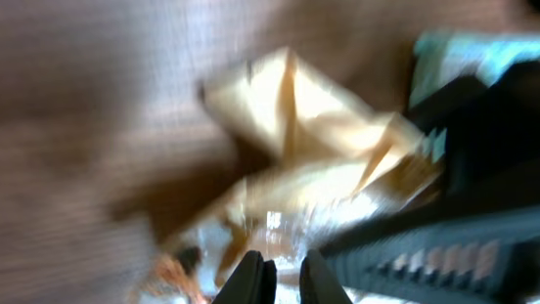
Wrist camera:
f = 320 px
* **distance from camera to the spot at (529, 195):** 0.081 metres
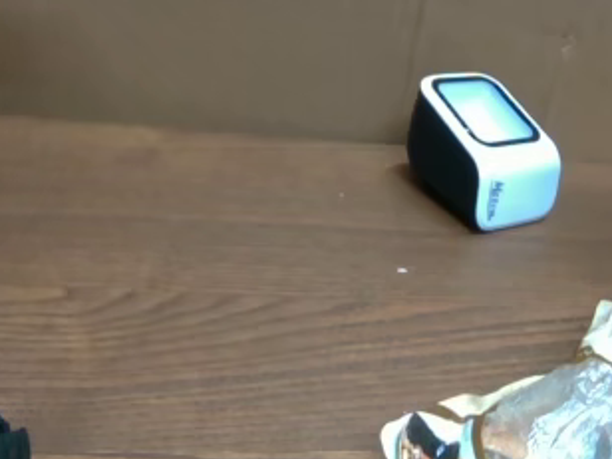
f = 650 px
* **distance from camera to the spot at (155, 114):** 0.622 metres
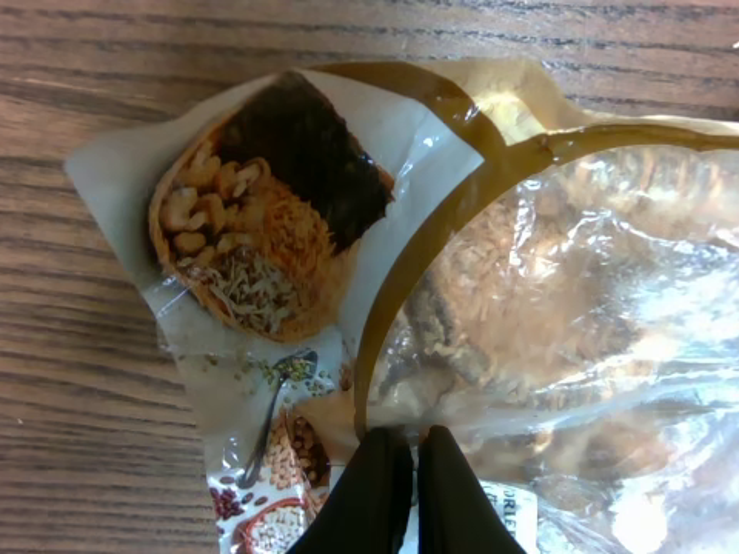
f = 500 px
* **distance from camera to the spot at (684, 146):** 0.082 metres
